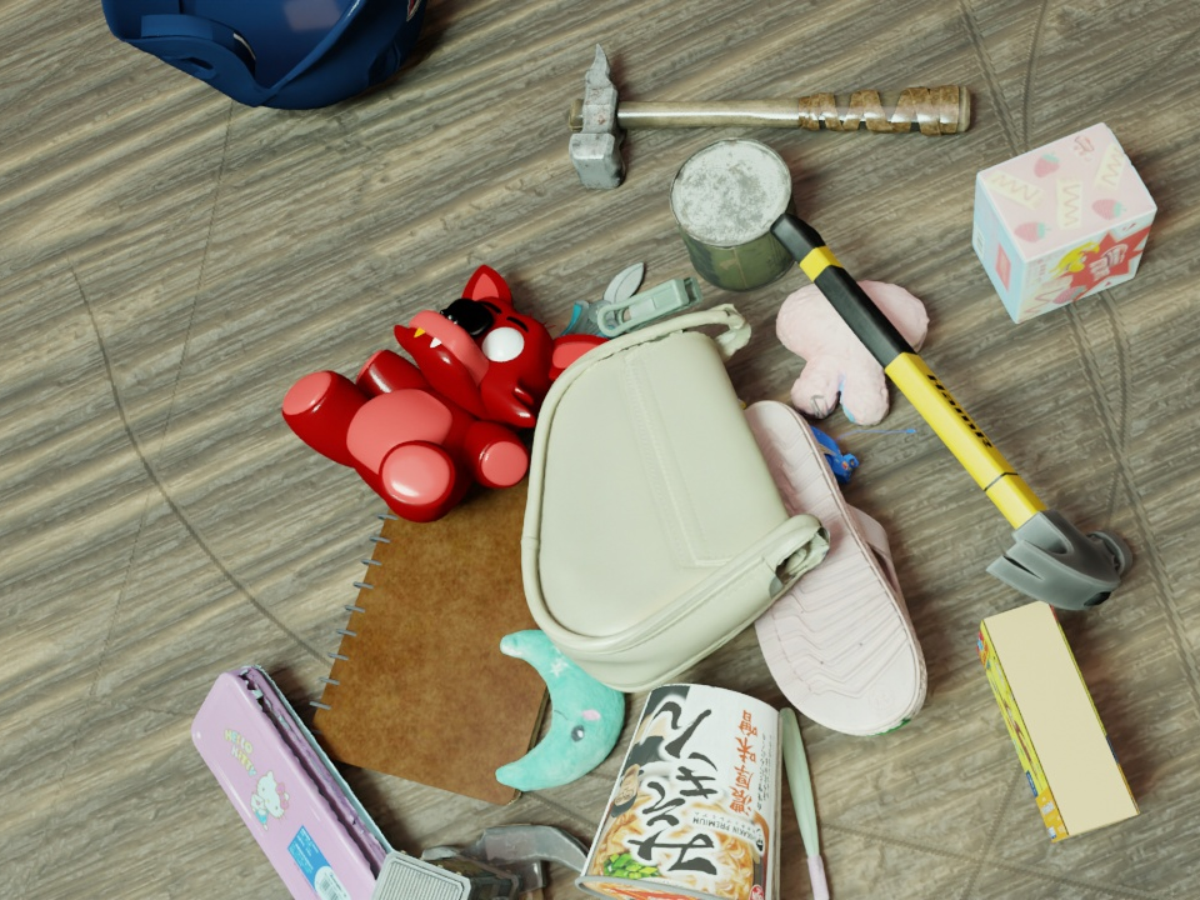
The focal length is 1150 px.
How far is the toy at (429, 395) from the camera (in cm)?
80.9
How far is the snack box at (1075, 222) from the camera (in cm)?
79.6
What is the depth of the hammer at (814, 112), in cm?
91.0
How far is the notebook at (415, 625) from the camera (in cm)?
81.6
